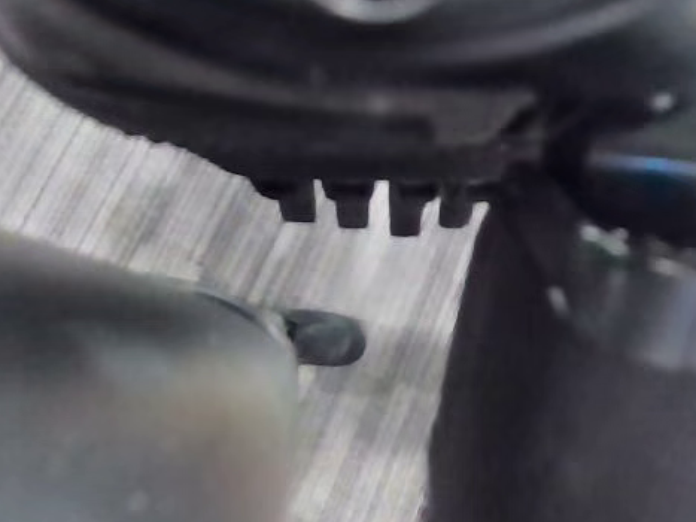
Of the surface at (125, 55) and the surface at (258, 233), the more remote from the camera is the surface at (258, 233).
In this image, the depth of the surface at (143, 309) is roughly 4.4 inches.
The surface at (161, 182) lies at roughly 23.4 inches from the camera.
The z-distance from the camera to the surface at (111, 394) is 4.2 inches.
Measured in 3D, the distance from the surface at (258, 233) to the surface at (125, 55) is 22.5 inches.
